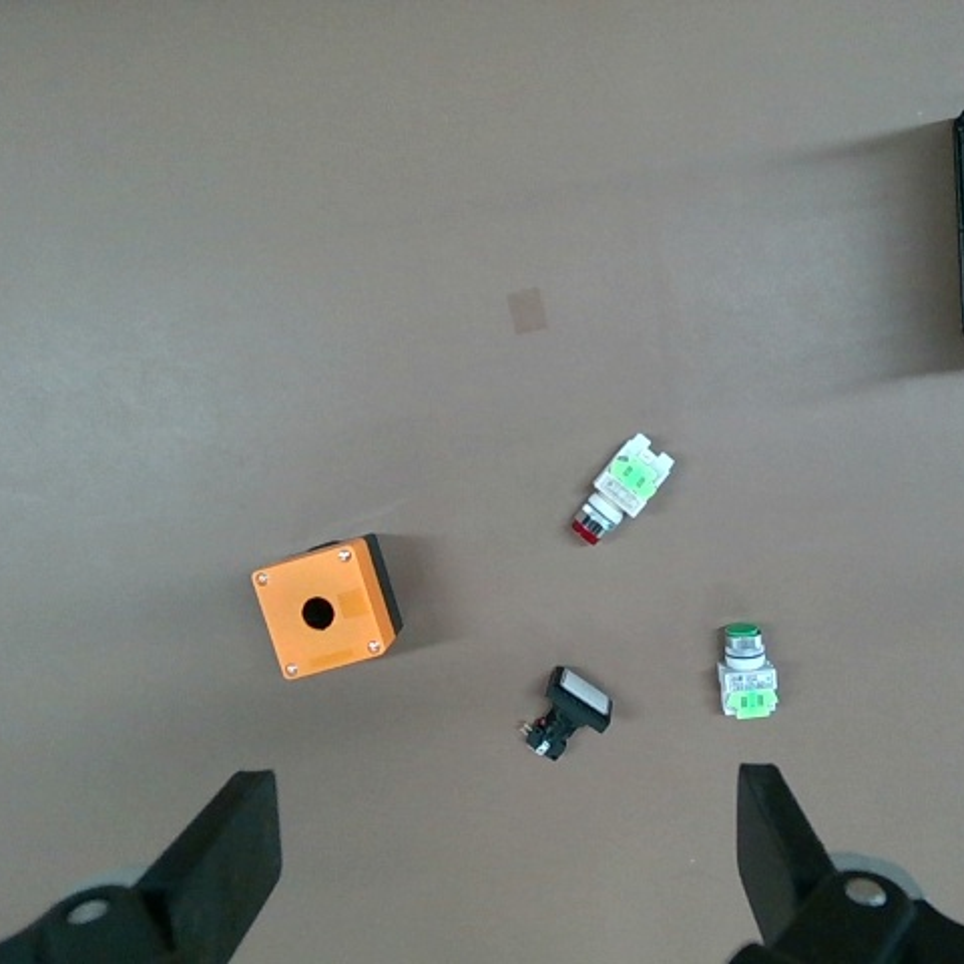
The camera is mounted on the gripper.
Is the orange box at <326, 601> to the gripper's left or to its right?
left
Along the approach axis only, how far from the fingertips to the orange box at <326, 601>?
35.3 cm
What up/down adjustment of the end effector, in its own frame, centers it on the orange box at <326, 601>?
down 4.3 cm
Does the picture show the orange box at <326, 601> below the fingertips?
no
